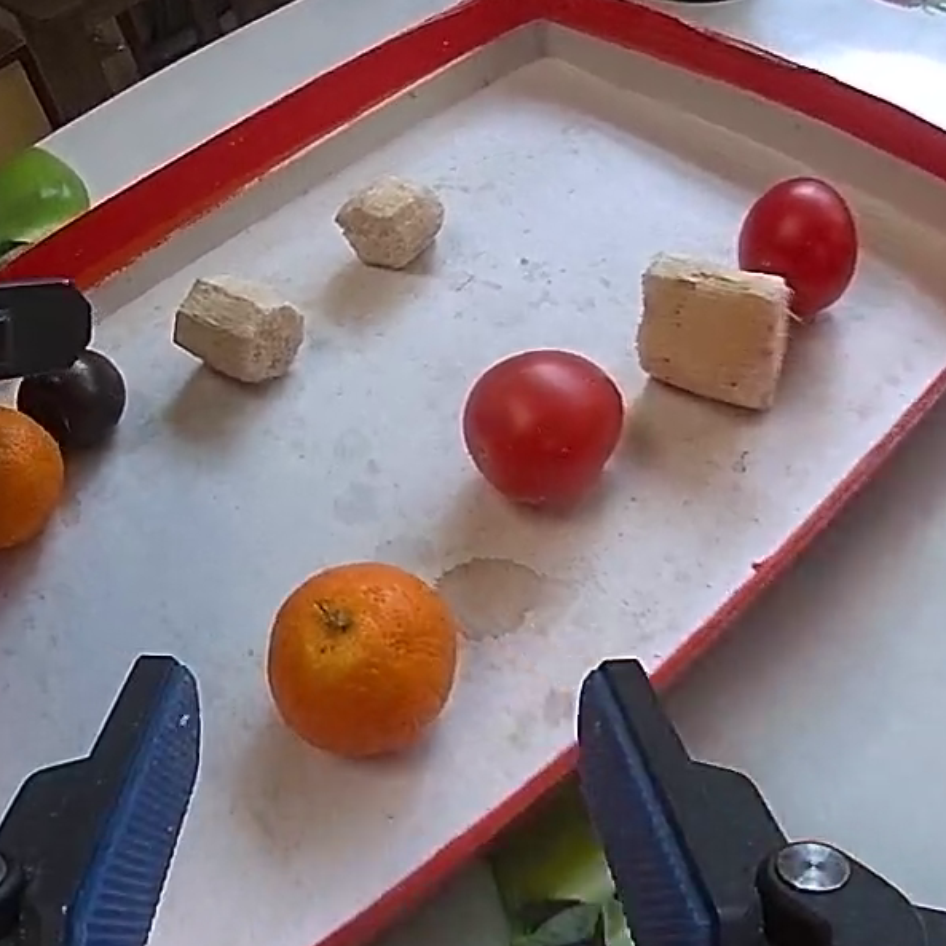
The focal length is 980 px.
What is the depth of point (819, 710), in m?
0.169
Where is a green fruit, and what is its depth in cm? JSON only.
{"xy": [32, 197], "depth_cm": 32.8}
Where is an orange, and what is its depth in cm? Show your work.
Position in the image: (359, 651)
Edges: (362, 563), (362, 755)
Apparent size = 755 - 563 = 192 px
Physical size ≈ 3.5 cm
Depth = focal length · physical size / apparent size = 980 · 3.5 / 192 = 17.9 cm
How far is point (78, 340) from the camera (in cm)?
18.9
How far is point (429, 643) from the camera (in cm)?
17.2
